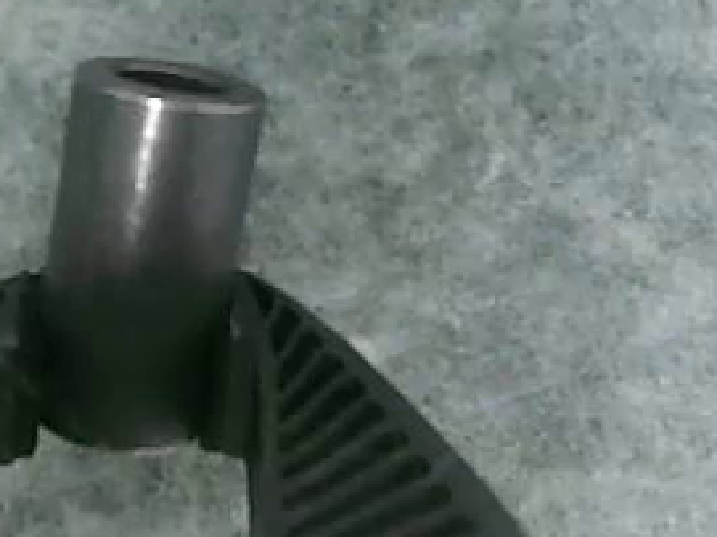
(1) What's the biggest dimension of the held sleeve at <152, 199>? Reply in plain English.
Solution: 40 millimetres.
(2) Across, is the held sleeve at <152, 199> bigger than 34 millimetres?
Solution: No.
